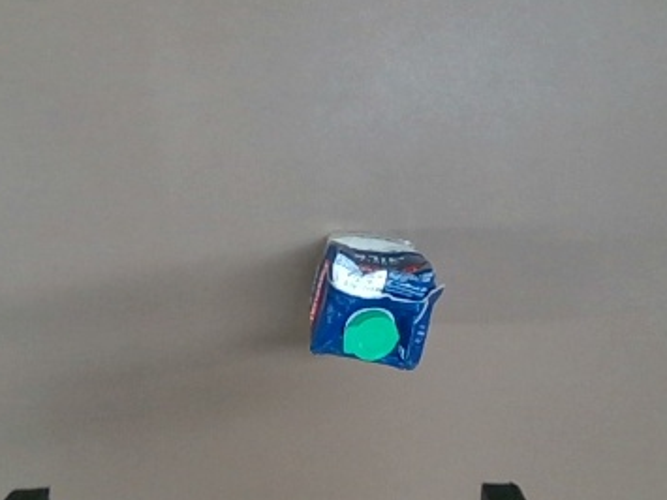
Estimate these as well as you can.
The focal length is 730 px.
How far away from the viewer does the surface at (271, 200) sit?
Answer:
63.6 cm
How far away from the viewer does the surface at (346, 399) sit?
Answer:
65.9 cm
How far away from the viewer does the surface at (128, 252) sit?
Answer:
64.2 cm
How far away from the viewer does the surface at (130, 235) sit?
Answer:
63.9 cm
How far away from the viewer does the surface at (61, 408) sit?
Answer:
66.0 cm
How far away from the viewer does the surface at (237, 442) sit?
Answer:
66.4 cm
